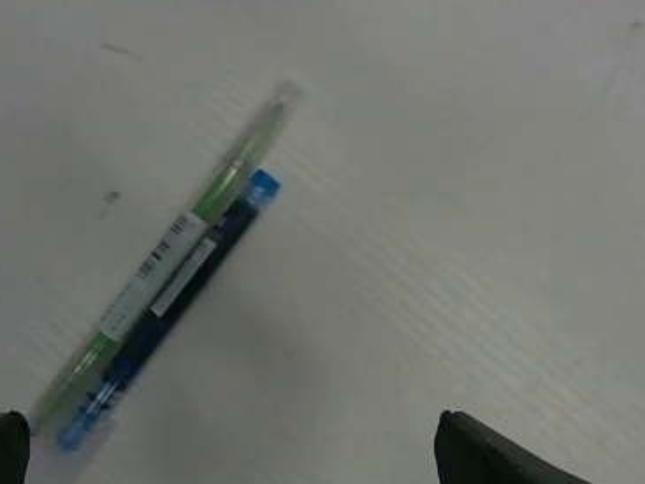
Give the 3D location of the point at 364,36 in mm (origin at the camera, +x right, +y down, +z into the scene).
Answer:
(13, -67, 234)

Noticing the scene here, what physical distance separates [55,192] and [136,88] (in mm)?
43

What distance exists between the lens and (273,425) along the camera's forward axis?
8.91 inches

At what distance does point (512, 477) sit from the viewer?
0.341 feet

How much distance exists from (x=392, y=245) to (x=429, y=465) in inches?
2.99

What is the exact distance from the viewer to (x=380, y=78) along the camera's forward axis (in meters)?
0.234

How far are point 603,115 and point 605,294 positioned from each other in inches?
2.37

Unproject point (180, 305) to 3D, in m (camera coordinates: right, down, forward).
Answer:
(-0.047, 0.021, 0.223)

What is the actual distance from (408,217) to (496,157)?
3.6 centimetres

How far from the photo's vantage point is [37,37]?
0.225 meters

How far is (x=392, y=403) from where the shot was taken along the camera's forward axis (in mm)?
230

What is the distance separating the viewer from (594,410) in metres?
0.236

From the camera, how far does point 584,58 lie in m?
0.241

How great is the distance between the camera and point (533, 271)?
9.29 inches

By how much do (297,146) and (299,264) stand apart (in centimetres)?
3.9

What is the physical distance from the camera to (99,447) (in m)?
0.221

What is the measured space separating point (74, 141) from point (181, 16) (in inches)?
2.12

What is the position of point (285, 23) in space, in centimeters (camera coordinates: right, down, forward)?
(-1.3, -7.1, 23.2)
